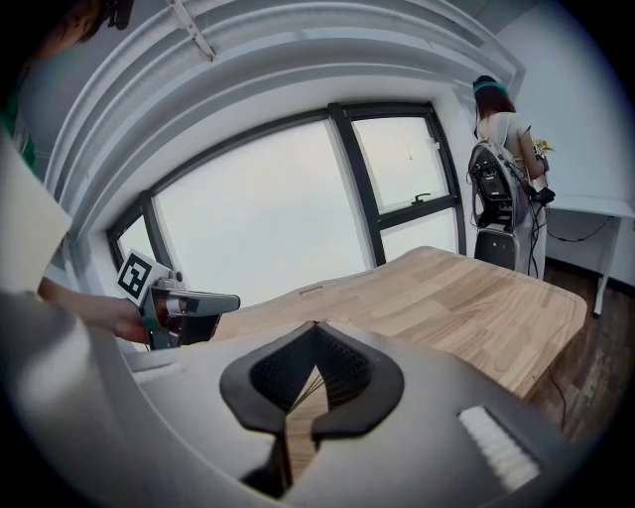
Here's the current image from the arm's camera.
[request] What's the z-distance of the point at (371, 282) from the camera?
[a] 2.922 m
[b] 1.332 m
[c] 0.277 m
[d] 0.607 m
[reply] [d] 0.607 m
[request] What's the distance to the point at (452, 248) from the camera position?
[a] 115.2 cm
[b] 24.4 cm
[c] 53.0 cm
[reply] [a] 115.2 cm
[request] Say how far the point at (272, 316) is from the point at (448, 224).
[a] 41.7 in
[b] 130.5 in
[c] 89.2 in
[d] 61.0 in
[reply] [d] 61.0 in
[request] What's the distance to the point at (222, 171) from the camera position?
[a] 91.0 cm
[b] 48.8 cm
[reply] [a] 91.0 cm
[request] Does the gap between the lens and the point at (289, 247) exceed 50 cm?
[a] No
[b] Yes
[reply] [b] Yes
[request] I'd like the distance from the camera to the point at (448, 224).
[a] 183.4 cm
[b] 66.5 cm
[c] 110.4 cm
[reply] [c] 110.4 cm
